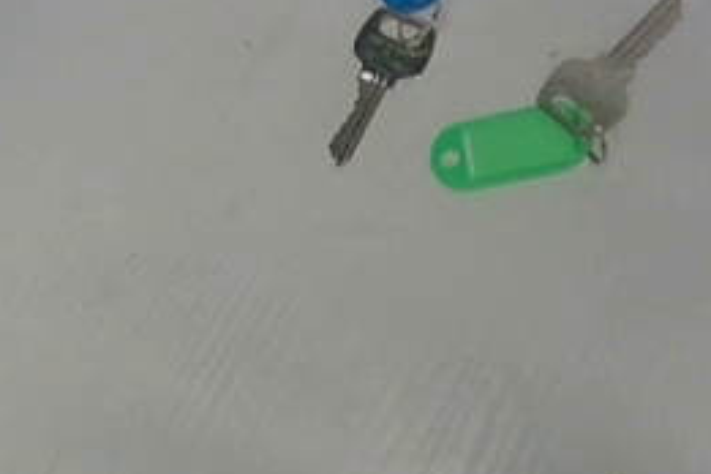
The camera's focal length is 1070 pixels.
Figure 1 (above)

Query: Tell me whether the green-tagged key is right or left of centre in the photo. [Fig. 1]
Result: right
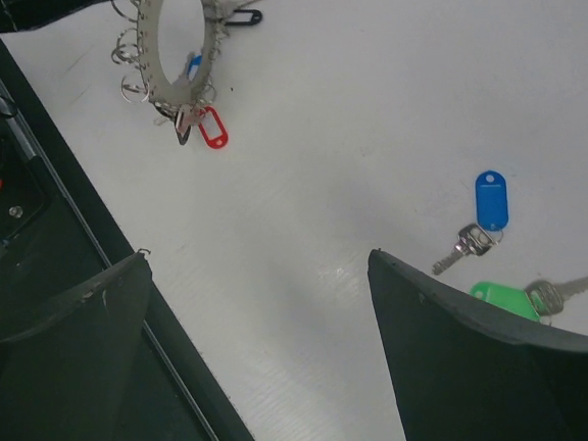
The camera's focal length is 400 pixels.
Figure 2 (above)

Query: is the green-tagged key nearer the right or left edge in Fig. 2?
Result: right
